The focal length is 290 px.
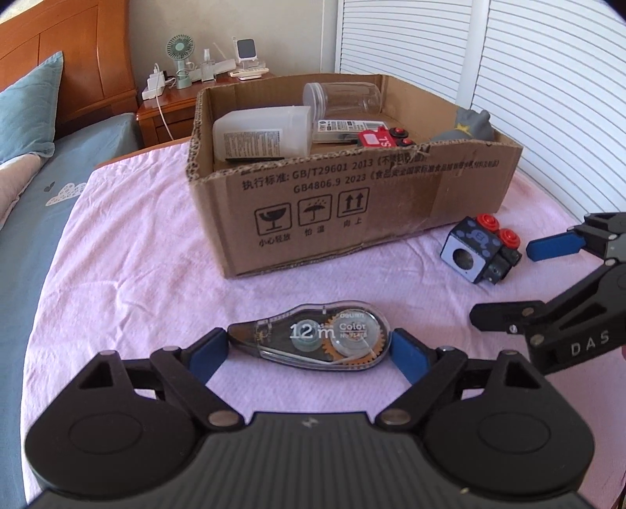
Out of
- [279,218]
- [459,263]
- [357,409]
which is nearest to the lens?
[357,409]

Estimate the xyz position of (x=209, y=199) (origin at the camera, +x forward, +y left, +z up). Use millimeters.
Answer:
(135, 49, 31)

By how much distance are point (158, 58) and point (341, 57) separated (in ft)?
2.51

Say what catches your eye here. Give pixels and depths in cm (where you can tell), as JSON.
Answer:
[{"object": "flat printed label card", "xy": [344, 127], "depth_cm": 29.3}, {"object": "small desk fan", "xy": [180, 59], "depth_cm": 75.3}, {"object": "pink cloth", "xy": [137, 266], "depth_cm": 19.1}, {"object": "clear plastic jar", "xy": [342, 98]}, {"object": "clear correction tape dispenser", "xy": [315, 339]}, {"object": "bed", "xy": [35, 219]}]

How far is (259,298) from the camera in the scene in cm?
17.7

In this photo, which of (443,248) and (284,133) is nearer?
(443,248)

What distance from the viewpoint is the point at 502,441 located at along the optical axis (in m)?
0.04

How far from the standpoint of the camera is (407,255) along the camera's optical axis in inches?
7.94

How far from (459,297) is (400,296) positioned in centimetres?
4.3

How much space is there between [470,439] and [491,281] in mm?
160

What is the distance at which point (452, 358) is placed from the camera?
3.36 inches

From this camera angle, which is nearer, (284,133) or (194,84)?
(284,133)

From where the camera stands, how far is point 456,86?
1.887 ft

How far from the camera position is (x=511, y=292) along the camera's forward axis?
0.18 m

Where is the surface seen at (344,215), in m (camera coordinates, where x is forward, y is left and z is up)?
(0.175, -0.022, 0.029)

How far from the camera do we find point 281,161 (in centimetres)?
13.9

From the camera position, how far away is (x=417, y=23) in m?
0.58

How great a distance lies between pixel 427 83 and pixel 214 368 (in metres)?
0.87
